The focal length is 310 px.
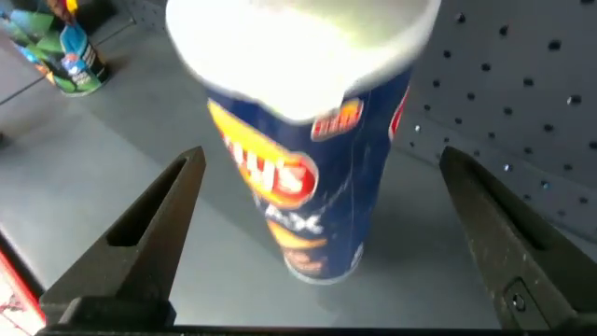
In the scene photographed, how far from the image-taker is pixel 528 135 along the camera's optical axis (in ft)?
0.67

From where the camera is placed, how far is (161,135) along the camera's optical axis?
13.03 inches

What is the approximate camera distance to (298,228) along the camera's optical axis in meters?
0.14

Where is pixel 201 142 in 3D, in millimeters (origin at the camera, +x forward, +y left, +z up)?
(321, 103, 28)

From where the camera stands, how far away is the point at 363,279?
23.4 cm

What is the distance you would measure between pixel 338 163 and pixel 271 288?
174mm

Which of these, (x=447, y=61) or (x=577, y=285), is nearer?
(x=577, y=285)

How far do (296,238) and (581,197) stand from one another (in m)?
0.20

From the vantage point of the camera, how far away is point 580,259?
0.07m

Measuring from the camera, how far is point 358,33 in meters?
0.07

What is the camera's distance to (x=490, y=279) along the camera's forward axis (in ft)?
0.30

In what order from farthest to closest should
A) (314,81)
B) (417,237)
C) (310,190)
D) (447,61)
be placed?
(417,237) > (447,61) > (310,190) > (314,81)

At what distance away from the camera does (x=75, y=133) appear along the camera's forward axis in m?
0.34

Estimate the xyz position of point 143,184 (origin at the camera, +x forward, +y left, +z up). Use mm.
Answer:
(297, 151, -15)

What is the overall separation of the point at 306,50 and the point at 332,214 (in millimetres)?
70

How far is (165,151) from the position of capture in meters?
0.32

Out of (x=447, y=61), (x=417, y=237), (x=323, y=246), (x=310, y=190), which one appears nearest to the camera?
(x=310, y=190)

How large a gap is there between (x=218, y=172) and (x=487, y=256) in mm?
246

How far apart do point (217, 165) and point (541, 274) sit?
0.885 feet

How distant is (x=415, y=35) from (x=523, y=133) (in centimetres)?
18.4

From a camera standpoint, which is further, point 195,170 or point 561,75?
point 561,75

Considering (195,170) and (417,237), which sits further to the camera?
(417,237)

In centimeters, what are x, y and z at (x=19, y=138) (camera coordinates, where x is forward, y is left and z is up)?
(34.8, 31.7, 3.5)
